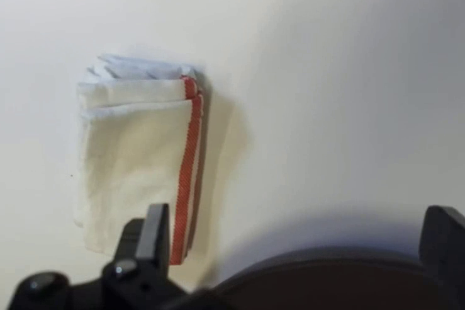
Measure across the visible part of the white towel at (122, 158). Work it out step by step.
Physical span ≈ 9.0 cm
Edge pixels: (80, 157), (199, 162)
Span in the image = √((199 - 80)² + (162 - 157)²) = 119 px
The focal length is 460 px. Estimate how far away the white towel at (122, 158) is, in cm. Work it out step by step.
Distance = focal length · physical span / span in the image = 460 · 9.0 / 119 = 34.8 cm
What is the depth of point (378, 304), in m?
0.349
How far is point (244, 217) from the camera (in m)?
0.372
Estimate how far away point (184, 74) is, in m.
0.333
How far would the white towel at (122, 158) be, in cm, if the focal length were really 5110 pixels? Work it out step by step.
Distance = focal length · physical span / span in the image = 5110 · 9.0 / 119 = 386.5 cm
